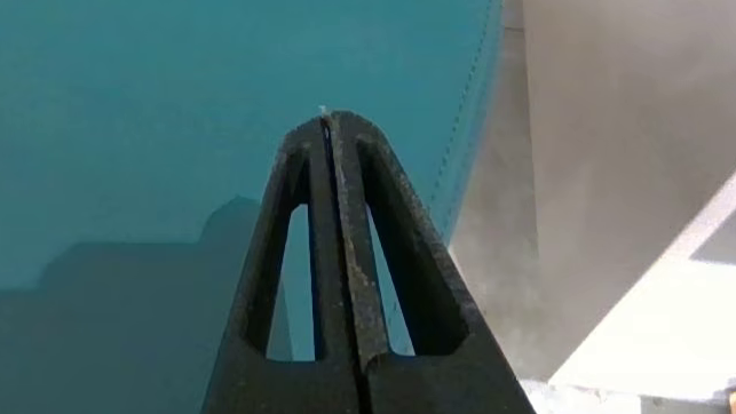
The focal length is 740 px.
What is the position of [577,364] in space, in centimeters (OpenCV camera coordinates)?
(19.1, 14.5, 72.5)

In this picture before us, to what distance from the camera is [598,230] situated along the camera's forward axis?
0.73 m

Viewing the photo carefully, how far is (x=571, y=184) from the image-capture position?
839 mm

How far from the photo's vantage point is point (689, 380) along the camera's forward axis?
0.73 metres

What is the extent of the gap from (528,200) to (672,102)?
359 mm

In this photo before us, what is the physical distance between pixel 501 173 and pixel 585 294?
0.28 meters

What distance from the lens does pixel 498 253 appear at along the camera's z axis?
92.2 cm

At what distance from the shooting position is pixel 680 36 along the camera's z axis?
627mm

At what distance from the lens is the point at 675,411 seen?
0.85m

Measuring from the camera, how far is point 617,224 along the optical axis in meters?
0.69

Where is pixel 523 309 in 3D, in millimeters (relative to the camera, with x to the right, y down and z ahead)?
(175, 117, 889)

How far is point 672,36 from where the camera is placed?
2.109 ft

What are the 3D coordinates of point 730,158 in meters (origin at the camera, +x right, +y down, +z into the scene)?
(0.228, -0.032, 0.502)

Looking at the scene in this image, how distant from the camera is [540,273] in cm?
91.4
